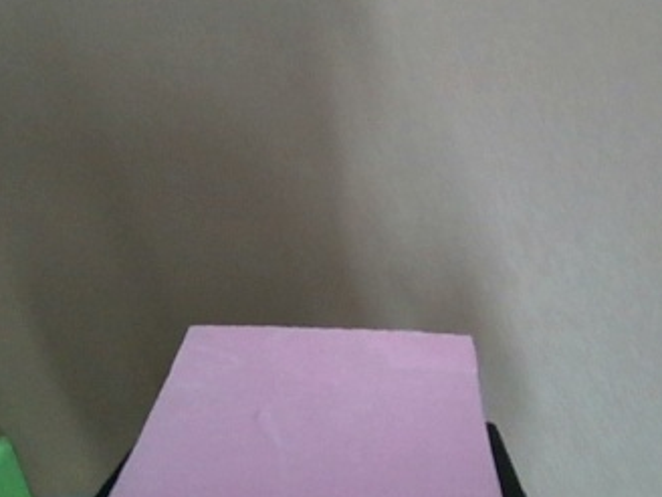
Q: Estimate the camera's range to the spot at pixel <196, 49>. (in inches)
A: roughly 9.8 inches
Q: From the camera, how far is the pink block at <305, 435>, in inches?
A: roughly 5.3 inches
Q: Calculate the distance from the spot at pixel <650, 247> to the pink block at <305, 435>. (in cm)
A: roughly 18.0 centimeters
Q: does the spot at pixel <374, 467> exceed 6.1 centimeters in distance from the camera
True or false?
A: true
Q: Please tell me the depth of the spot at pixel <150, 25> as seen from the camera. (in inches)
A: roughly 9.7 inches
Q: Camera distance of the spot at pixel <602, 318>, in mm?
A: roughly 277 millimeters
